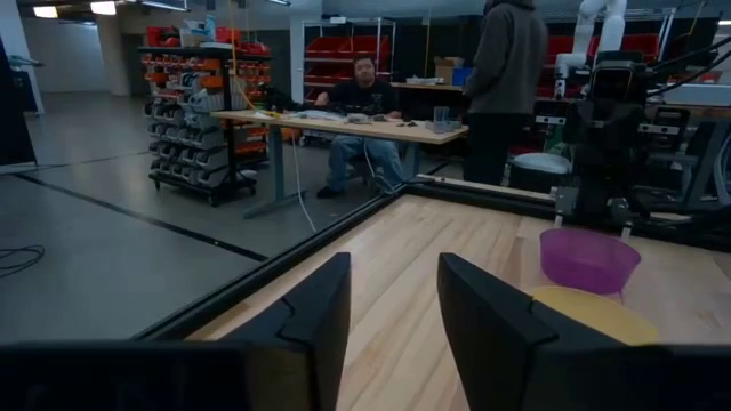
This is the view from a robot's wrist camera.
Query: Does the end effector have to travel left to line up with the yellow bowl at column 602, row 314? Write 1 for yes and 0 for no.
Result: 0
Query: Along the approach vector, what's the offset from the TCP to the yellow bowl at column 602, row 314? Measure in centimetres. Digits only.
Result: 21.0
